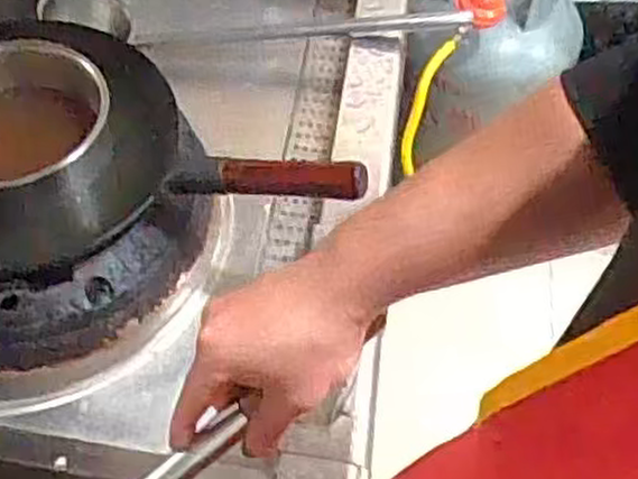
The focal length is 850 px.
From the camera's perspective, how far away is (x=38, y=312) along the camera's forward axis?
79.2cm

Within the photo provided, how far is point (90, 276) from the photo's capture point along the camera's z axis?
807 millimetres

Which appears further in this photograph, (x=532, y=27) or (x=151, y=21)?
(x=532, y=27)

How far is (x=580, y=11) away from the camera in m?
1.68

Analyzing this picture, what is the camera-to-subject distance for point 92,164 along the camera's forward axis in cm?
82.8

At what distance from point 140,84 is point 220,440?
0.51m

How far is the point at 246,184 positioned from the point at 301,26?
1.319 feet

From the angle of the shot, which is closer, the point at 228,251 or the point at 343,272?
the point at 343,272

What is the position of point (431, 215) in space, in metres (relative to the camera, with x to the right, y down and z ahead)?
(0.064, -0.014, 0.500)

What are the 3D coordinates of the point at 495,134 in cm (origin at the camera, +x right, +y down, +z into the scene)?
(10.2, -6.2, 50.5)

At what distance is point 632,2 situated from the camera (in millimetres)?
1723

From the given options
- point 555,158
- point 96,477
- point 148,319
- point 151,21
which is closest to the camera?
point 555,158

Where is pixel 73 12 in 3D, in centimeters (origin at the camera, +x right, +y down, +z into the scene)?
(-33.0, -30.5, 111.0)

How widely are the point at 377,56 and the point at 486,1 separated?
45.7 cm

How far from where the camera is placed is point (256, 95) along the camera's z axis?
1.14 metres

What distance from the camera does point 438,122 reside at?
5.209 feet

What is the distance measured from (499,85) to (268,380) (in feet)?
3.96

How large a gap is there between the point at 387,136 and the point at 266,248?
0.21 metres

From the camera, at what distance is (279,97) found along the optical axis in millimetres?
1142

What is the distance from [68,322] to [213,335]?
34.4 cm

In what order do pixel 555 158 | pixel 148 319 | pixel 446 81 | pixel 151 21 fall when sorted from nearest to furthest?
pixel 555 158 → pixel 148 319 → pixel 151 21 → pixel 446 81

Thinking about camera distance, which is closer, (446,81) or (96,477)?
(96,477)

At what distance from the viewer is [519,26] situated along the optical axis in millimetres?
1556
